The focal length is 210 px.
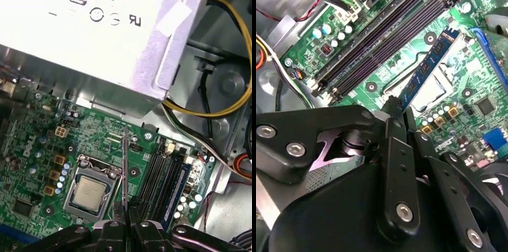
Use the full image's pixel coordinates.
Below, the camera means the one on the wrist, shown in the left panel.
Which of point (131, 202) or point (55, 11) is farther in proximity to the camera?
point (131, 202)

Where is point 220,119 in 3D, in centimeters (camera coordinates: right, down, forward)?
(10.8, -0.7, 24.5)

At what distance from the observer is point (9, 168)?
0.22 metres

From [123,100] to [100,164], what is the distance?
116 mm

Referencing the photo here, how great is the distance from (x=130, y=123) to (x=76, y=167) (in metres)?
0.08

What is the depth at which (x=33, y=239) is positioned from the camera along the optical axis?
0.740 feet

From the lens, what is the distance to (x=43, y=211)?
0.755 feet

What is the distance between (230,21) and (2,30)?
17.3cm

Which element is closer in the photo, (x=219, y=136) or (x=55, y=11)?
(x=55, y=11)

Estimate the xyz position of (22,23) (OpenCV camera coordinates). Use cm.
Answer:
(-4.7, -4.7, 9.2)

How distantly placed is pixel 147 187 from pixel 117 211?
0.312ft

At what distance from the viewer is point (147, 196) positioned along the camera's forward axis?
226 mm

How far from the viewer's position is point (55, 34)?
92mm

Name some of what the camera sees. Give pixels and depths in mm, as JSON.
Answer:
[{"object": "motherboard", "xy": [34, 157], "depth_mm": 232}]

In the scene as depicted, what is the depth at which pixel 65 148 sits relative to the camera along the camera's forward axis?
23.2cm

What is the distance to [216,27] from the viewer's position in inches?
7.65

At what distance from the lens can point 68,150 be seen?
9.10 inches

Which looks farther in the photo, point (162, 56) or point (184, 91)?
point (184, 91)
